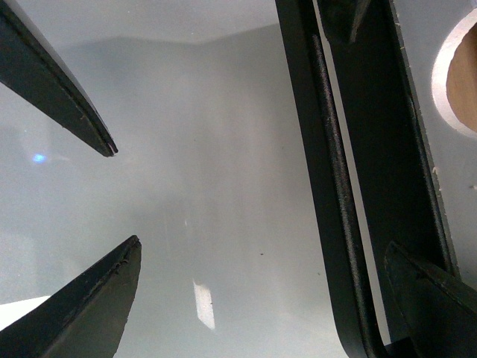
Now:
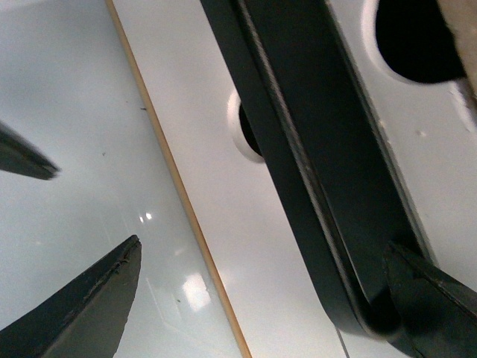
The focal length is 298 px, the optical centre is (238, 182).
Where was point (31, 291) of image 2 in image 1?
[231, 240]
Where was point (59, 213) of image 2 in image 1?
[253, 190]
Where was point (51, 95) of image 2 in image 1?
[258, 105]
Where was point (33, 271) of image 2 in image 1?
[234, 226]
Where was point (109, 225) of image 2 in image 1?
[281, 207]
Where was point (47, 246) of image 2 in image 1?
[243, 212]
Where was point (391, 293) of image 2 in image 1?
on the gripper
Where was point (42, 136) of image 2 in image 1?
[250, 133]
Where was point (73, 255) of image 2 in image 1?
[257, 222]
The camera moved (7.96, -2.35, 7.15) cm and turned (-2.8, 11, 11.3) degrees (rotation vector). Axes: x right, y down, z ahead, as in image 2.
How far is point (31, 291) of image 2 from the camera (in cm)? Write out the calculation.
In image 1: (231, 240)
Lens distortion: small
Without the rotation = (231, 240) rotated by (2.8, -11, -11.3) degrees = (184, 232)
Disparity in x = 184 - 31 = 153 px
Pixels from centre = 184 - 238 = -54 px
Depth = (focal length * move right - pixels from centre * move ahead) / disparity = (298 * 7.96 - (-54) * 7.15) / 153 = (2372.08 - (-386.1)) / 153 = 2758.18 / 153 = 18.0 cm
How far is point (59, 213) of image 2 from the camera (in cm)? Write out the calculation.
In image 1: (253, 190)
Lens distortion: small
Without the rotation = (253, 190) rotated by (2.8, -11, -11.3) degrees = (196, 178)
Disparity in x = 196 - 59 = 137 px
Pixels from centre = 196 - 238 = -42 px
Depth = (focal length * move right - pixels from centre * move ahead) / disparity = (298 * 7.96 - (-42) * 7.15) / 137 = (2372.08 - (-300.3)) / 137 = 2672.38 / 137 = 19.5 cm
